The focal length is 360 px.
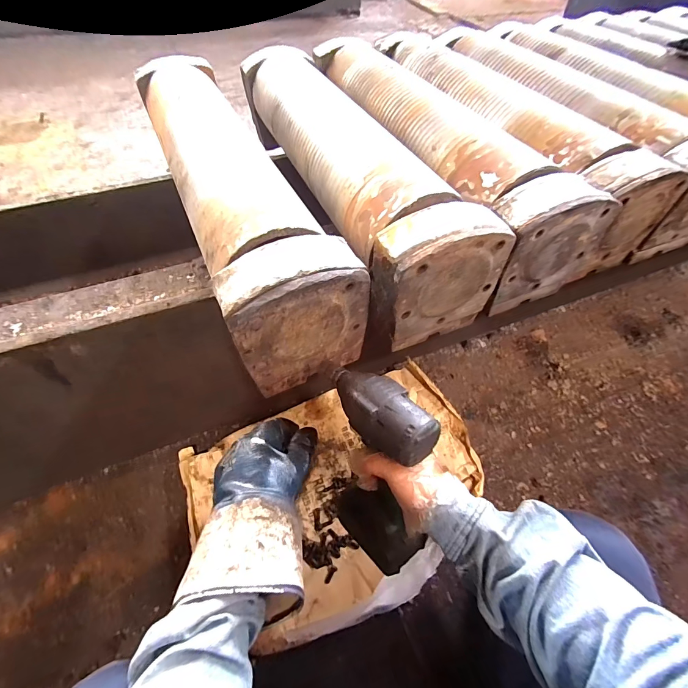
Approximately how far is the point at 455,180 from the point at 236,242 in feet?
1.142

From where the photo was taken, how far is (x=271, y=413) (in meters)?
0.897

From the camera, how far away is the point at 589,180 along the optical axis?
50.3 centimetres

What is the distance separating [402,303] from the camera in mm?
436

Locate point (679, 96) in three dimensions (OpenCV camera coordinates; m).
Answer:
(0.639, -0.471, 0.677)

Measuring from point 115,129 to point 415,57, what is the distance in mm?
1798

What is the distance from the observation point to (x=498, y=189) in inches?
19.03

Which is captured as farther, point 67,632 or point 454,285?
point 67,632

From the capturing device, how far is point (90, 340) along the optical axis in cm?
51.5

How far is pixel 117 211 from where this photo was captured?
749 millimetres

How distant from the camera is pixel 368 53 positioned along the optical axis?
0.745m

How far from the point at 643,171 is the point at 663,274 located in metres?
1.120

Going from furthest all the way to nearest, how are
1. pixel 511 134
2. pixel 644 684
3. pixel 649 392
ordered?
pixel 649 392
pixel 511 134
pixel 644 684

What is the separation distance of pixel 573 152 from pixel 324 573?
0.846m

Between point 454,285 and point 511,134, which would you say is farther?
point 511,134

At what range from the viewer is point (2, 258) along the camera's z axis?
0.734m

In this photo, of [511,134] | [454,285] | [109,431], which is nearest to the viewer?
[454,285]

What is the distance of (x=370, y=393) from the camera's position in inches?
14.70

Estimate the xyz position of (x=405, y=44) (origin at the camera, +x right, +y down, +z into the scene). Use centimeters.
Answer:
(14.4, -70.3, 83.5)

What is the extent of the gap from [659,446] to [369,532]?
0.880 m

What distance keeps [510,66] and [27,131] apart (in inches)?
92.95

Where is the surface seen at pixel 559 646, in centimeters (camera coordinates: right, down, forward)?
(16.9, 23.7, 27.8)

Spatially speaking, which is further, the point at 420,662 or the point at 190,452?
the point at 190,452
